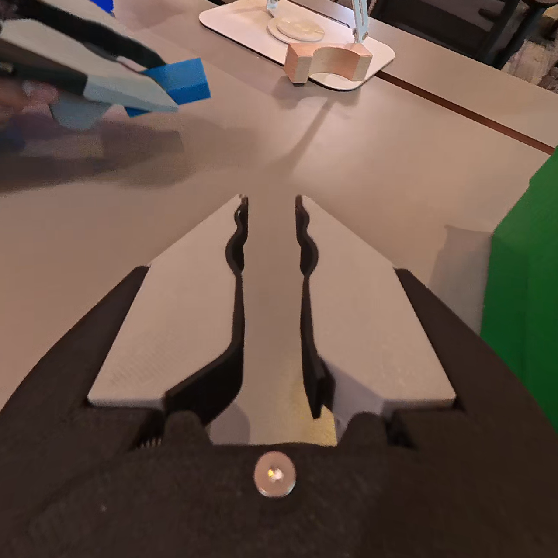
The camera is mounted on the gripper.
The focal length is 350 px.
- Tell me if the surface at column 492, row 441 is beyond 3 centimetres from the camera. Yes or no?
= yes
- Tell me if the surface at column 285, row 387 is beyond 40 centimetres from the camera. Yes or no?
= no
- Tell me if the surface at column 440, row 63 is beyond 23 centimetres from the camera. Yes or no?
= yes
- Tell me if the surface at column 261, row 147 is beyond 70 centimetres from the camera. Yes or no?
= no
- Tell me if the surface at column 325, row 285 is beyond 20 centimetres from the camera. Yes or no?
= no
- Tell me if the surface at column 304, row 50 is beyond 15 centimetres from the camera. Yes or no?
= yes
